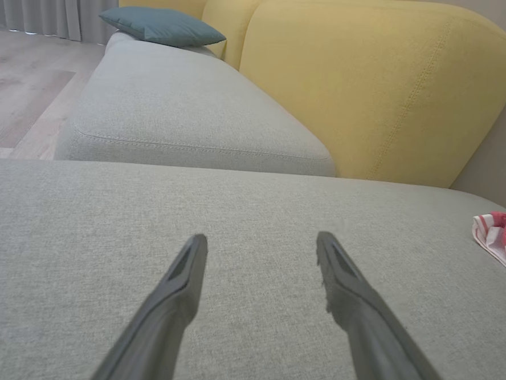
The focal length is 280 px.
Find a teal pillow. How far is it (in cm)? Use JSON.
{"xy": [162, 26], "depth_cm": 130.2}
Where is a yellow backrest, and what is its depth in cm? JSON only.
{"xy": [390, 72], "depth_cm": 56.2}
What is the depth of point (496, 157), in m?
0.656
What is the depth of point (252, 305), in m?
0.186
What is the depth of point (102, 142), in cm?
44.8
